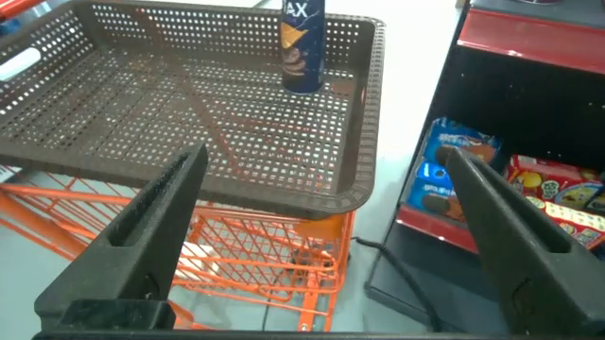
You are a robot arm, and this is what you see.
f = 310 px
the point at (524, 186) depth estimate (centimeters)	61.7
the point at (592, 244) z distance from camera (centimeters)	53.7
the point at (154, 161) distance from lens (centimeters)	40.4
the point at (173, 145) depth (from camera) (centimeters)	42.2
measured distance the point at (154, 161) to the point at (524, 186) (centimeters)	67.8
